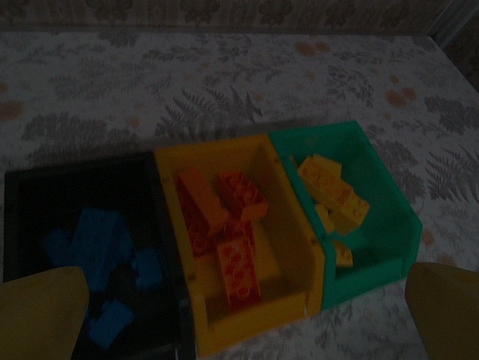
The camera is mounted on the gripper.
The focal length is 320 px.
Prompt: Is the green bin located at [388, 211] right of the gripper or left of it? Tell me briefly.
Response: Right, judging by the image.

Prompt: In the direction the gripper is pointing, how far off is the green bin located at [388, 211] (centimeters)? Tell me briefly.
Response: 22.6 cm from the fingertips.

